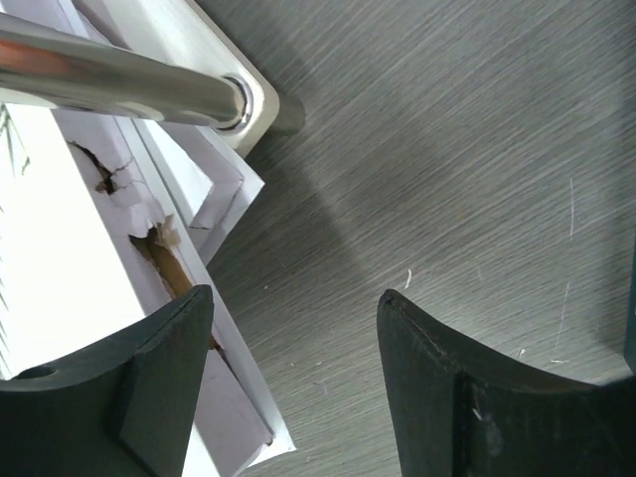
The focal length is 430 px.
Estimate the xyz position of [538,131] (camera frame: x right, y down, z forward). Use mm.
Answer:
(111, -54, 222)

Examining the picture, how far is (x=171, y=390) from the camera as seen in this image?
4.03 inches

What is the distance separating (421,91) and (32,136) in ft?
0.634

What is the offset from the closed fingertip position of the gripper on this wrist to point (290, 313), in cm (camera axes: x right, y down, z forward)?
(-1.0, 3.2, 15.0)

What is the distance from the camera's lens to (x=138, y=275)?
0.540ft

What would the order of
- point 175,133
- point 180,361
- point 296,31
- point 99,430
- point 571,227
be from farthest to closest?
point 296,31 > point 571,227 > point 175,133 > point 180,361 > point 99,430

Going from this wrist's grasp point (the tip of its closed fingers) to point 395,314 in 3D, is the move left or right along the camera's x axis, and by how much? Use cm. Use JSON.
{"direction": "right", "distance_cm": 3.0}

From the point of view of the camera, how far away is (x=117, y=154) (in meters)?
0.179

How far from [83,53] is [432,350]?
0.138 meters

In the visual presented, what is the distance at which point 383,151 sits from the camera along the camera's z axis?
0.257 meters

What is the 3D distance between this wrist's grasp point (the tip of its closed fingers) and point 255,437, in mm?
62

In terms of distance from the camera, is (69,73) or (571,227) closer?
(69,73)

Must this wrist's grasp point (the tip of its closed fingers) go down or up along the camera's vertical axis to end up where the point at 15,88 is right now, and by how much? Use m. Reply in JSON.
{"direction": "up", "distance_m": 0.064}

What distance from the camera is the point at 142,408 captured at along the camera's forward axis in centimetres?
8.4

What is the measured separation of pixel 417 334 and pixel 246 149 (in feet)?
0.530

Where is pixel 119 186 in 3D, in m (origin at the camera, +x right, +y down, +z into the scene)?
(-0.082, -0.022, 0.174)

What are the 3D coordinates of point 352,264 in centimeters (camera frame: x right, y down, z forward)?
(2.1, 1.7, 27.5)

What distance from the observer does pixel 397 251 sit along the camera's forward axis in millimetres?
261

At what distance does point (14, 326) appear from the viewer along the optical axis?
187mm

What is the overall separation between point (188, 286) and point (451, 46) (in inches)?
7.28

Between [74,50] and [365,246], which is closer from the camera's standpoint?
[74,50]

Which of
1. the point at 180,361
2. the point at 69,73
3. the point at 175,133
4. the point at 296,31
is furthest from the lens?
the point at 296,31

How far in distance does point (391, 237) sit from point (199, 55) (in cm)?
14.8

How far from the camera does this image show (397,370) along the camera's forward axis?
11.7 centimetres

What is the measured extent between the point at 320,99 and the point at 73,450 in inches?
9.57

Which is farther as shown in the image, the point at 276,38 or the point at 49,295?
the point at 276,38

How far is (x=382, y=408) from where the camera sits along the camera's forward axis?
28.0 centimetres
